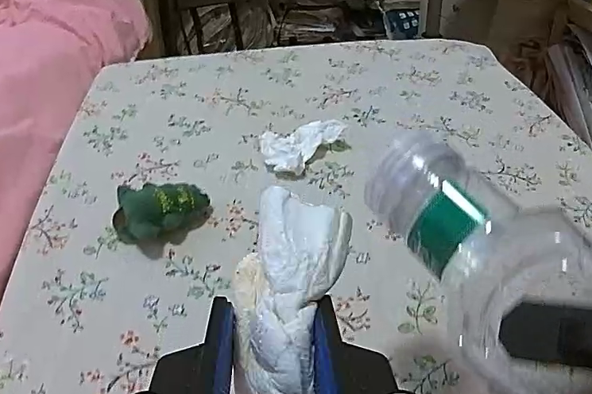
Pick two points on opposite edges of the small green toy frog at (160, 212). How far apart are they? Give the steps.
Actual size ≈ 4.3 cm
Edge pixels: (160, 184), (160, 245)
Size in the image = 245 − 184 = 61 px
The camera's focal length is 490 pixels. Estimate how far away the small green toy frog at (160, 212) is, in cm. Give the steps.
Depth = focal length × actual size / size in the image = 490 × 4.3 / 61 = 34.5 cm
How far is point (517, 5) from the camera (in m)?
1.01
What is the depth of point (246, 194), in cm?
37.5
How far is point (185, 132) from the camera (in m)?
0.46
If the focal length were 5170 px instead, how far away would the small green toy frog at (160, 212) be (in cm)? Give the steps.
Depth = focal length × actual size / size in the image = 5170 × 4.3 / 61 = 364.4 cm
